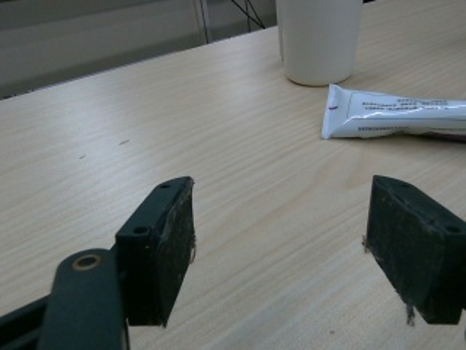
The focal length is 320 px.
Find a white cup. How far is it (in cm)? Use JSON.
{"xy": [316, 22], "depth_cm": 26.8}
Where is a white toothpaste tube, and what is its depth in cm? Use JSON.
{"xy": [366, 114], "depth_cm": 21.8}
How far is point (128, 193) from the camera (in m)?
0.20
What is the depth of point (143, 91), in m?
0.34
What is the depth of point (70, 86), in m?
0.37
